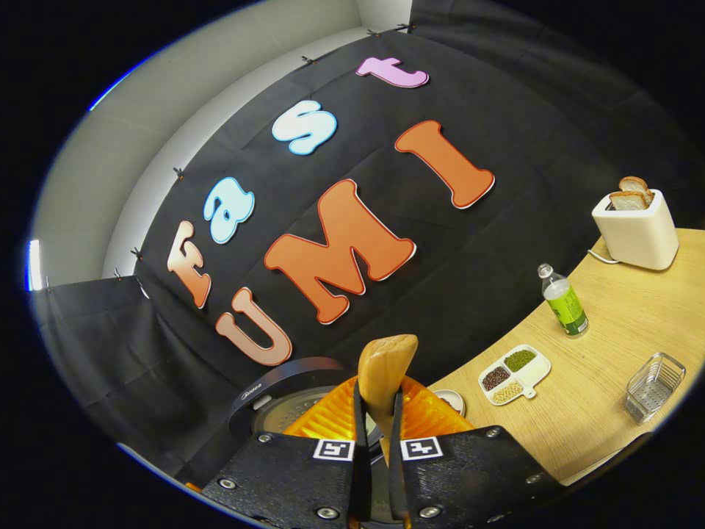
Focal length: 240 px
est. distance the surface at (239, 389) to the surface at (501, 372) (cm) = 100.5
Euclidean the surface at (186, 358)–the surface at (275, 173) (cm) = 92.8
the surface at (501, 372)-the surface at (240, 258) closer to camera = surface at (501, 372)
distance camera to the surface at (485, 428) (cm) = 5.5
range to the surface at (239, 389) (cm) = 81.8
